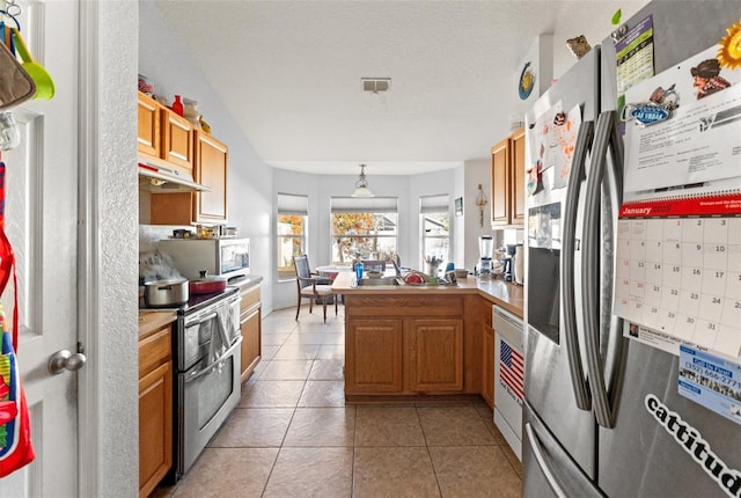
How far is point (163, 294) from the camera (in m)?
1.882
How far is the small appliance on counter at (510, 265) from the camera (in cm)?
335.1
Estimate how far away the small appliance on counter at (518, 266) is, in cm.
296.3
